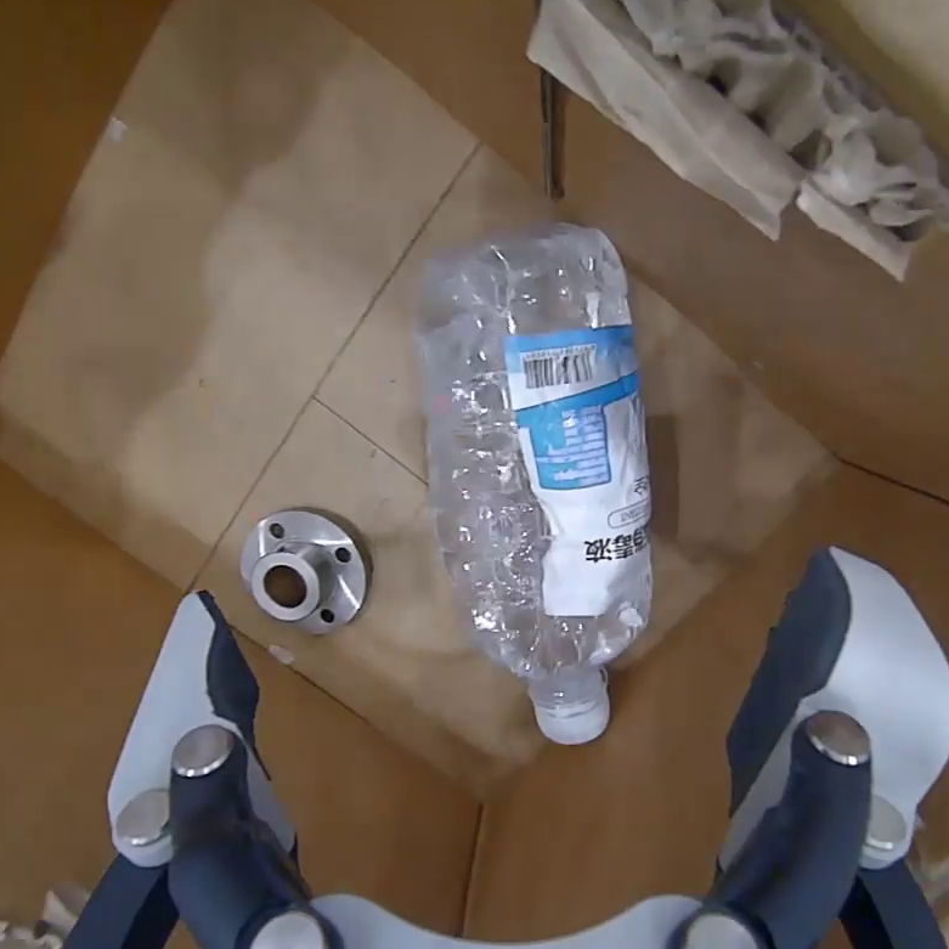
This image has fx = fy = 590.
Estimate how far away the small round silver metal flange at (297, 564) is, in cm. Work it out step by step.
Physical size ≈ 5.7 cm
Edges: (244, 544), (367, 591)
Size in the image = √((367 − 244)² + (591 − 544)²) = 132 px
Depth = focal length × physical size ÷ size in the image = 590 × 5.7 ÷ 132 = 25.5 cm
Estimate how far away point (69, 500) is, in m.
0.253
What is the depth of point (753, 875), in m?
0.065
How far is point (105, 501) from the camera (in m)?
0.253
